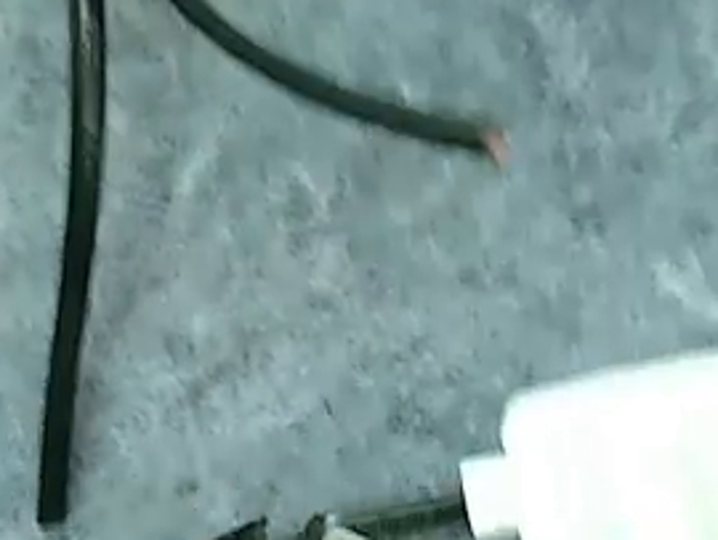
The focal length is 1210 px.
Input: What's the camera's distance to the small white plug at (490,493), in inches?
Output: 6.9 in from the camera.
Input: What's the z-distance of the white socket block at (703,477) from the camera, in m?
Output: About 0.164 m.
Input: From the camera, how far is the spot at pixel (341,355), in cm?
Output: Roughly 18.3 cm from the viewpoint.
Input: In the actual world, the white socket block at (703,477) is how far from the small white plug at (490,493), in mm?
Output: It comes to 30 mm.
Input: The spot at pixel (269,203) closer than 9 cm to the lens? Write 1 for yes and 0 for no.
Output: 0
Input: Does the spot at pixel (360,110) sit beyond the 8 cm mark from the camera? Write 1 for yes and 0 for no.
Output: 1
